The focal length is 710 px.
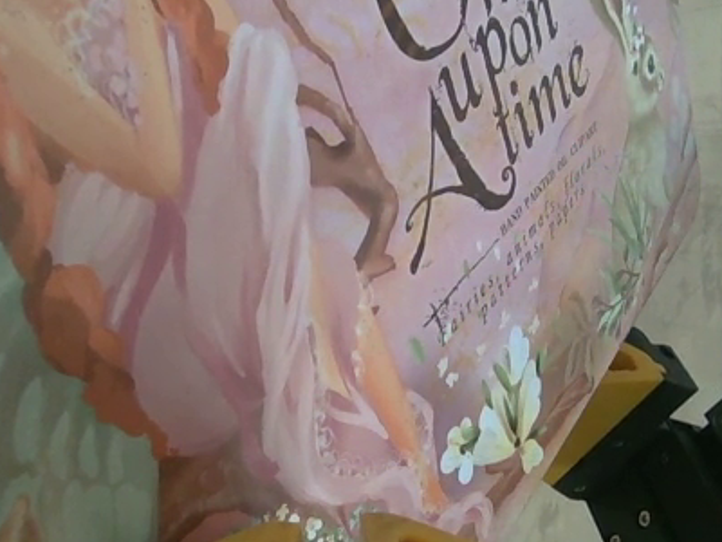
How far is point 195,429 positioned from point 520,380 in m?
0.08

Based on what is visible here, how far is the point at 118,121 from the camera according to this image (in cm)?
7.5

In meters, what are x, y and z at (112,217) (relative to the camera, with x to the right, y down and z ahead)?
(-0.027, -0.006, 0.075)

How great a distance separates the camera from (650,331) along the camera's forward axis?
456mm

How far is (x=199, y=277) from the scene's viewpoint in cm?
8.5

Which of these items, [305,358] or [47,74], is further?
[305,358]

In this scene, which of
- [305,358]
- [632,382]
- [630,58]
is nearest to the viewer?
[305,358]

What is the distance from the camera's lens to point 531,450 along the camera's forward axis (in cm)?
15.3

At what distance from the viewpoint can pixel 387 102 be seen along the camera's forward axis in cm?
11.0

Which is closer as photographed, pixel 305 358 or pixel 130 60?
pixel 130 60

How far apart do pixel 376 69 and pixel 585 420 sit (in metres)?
0.16

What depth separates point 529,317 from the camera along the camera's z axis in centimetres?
14.9

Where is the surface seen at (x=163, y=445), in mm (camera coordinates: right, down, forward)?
(-24, 21, 82)

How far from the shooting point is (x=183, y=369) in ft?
0.27

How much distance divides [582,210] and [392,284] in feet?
0.23

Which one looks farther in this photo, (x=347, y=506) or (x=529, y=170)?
(x=529, y=170)

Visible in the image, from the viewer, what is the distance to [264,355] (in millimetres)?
94

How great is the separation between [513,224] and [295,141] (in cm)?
6.1

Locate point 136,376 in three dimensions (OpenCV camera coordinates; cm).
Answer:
(-2.6, 1.2, 7.9)

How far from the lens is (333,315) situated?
104mm

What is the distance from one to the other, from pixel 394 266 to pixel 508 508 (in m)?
0.07

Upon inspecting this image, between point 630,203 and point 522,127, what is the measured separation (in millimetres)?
58

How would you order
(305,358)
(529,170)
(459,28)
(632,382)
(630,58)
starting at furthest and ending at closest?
(632,382) > (630,58) > (529,170) > (459,28) > (305,358)
